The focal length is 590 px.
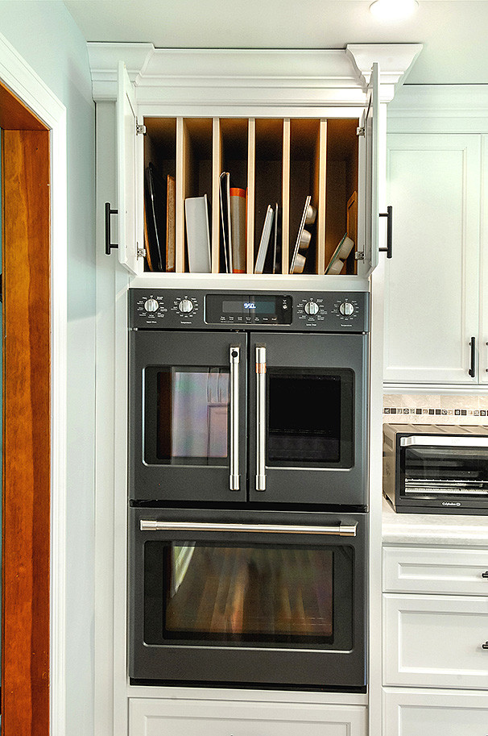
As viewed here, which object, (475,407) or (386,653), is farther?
(475,407)

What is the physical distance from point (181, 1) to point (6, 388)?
1.10 meters

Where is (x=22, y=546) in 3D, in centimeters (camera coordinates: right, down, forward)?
(-56, 45, 148)

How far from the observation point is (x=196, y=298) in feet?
5.95

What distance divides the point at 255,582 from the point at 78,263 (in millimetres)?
1113

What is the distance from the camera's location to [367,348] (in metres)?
1.82

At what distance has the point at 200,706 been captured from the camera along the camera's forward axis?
184cm

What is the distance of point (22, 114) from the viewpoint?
1.34 meters

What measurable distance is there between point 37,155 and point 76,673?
142 cm

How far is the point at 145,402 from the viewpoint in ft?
6.01

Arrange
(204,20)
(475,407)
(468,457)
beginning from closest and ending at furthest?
(204,20) → (468,457) → (475,407)

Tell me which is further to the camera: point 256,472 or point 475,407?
point 475,407

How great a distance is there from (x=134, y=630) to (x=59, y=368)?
89 cm

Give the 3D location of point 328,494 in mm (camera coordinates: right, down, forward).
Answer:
(260, 391, 1816)

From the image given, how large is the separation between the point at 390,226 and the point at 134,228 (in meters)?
0.72

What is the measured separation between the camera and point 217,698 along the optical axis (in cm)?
184

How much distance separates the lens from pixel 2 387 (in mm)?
1484

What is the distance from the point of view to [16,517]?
147 cm

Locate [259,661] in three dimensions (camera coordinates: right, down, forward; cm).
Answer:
(5, 91, 183)

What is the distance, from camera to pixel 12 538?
4.83 ft

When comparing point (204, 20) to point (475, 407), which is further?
point (475, 407)

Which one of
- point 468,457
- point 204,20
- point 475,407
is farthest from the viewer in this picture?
point 475,407

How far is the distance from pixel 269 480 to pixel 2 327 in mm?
888
